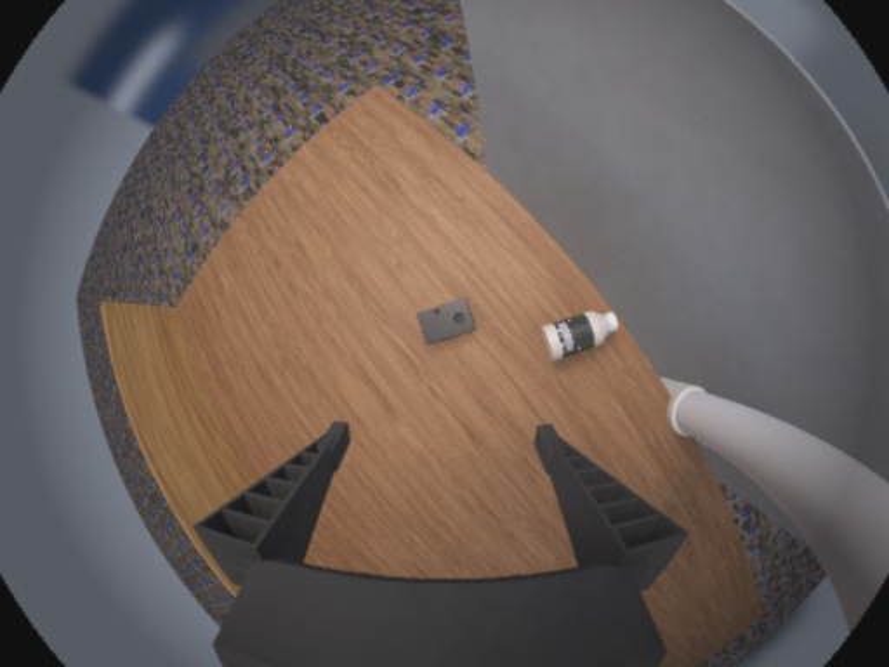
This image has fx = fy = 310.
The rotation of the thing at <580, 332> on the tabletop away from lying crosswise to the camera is 18°.
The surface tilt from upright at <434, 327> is 90°.
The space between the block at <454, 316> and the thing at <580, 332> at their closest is 4 in.
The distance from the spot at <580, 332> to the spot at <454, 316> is 8 in.
